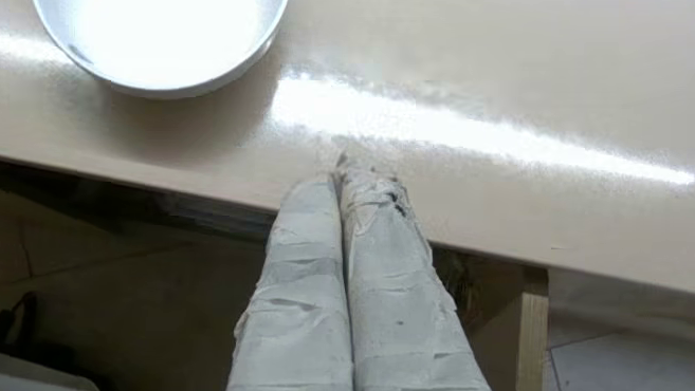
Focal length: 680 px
| the spot at column 492, row 192 depth | 15 in |
| closer: the spot at column 226, row 184 or the spot at column 58, row 10 | the spot at column 58, row 10 |
| the spot at column 475, row 127 depth from viewpoint | 15 in |
| the spot at column 94, row 107 distance to camera | 14 in |
